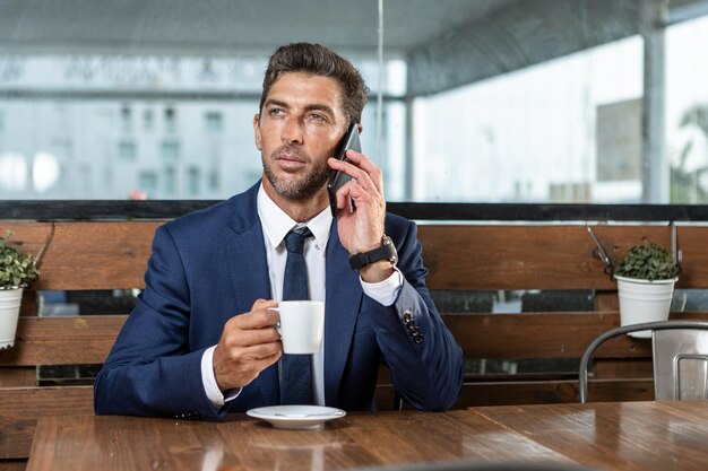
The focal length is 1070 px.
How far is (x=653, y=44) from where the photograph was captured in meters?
3.59

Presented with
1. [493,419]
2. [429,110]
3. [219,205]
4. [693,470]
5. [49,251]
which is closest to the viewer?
[693,470]

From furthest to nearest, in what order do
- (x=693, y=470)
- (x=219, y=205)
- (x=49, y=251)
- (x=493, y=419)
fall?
1. (x=49, y=251)
2. (x=219, y=205)
3. (x=493, y=419)
4. (x=693, y=470)

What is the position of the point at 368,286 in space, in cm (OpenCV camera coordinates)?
(3, 10, 208)

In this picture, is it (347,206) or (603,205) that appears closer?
(347,206)

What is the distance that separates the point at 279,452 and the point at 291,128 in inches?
35.5

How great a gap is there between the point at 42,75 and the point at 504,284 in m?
1.50

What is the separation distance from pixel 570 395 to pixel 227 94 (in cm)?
141

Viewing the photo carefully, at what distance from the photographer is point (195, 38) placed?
3.27 m

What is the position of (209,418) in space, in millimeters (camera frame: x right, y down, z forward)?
(-257, 327, 1901)

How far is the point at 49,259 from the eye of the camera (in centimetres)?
289

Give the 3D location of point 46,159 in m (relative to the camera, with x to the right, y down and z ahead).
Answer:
(-0.90, -0.22, 3.11)

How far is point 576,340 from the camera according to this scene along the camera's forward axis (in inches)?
129

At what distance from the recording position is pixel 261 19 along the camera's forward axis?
334 centimetres

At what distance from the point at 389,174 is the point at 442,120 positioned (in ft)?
0.89

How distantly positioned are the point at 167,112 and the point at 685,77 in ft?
5.68

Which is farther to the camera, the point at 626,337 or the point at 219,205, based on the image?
the point at 626,337

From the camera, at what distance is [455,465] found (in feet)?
3.29

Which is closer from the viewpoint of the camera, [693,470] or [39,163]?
[693,470]

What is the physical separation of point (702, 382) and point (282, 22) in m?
1.70

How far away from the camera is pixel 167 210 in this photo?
3074mm

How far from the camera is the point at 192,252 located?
2.25m

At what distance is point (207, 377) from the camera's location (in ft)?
6.20
